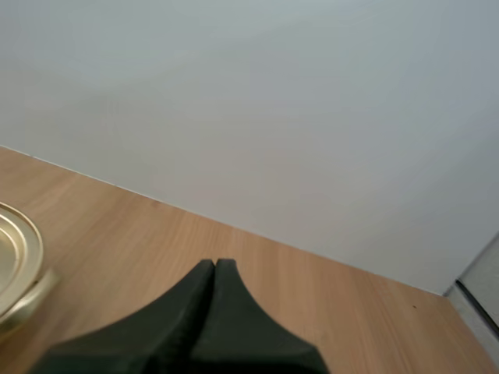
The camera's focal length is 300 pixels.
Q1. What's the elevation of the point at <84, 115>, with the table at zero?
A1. 3.8 inches

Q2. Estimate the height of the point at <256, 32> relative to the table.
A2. 11.1 inches

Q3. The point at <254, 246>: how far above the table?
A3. 0.0 inches

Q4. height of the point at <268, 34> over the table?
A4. 11.2 inches

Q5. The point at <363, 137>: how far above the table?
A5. 8.3 inches

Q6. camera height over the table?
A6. 11.1 inches

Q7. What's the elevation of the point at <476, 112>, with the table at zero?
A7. 11.5 inches

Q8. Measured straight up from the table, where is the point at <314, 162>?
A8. 5.9 inches

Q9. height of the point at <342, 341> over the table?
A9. 0.0 inches

